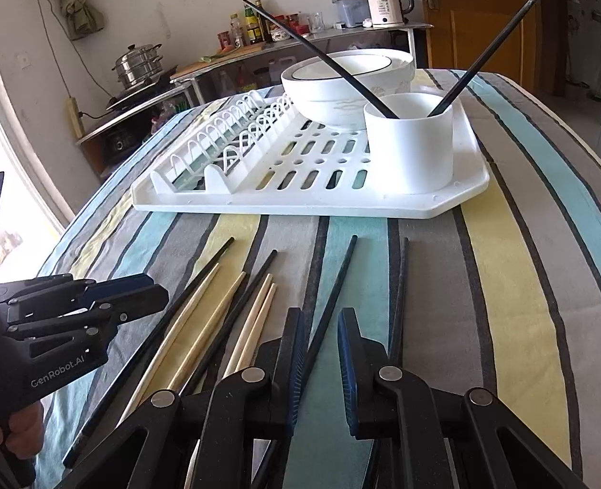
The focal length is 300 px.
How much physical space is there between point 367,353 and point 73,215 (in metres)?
1.605

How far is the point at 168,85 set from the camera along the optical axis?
3.751 feet

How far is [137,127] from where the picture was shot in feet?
4.260

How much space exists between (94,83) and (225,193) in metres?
1.795

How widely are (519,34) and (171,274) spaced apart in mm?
1926

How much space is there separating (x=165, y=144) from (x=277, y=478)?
0.532 meters

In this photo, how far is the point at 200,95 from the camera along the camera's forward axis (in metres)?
1.171

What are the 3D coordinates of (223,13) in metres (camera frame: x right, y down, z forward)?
(-0.452, -1.270, 1.218)

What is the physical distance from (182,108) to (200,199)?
3.969ft

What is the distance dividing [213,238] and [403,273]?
6.22 inches

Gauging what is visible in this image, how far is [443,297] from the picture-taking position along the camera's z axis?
6.20 inches

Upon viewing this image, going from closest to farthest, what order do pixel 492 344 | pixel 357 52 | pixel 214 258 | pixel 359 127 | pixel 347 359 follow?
pixel 347 359
pixel 492 344
pixel 214 258
pixel 359 127
pixel 357 52

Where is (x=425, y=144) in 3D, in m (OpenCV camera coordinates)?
(0.083, -0.067, 0.177)

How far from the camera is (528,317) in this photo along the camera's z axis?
5.12 inches

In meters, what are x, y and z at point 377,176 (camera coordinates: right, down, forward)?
(0.060, -0.054, 0.222)

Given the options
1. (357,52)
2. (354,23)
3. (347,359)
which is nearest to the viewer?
(347,359)

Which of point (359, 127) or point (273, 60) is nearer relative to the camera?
point (359, 127)

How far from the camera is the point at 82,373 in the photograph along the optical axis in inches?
4.02

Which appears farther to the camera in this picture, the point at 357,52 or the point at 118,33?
the point at 118,33

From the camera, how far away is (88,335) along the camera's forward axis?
11.3 centimetres

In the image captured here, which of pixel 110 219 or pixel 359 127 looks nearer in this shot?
pixel 359 127

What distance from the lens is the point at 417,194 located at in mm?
204

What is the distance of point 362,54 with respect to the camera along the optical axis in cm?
32.1
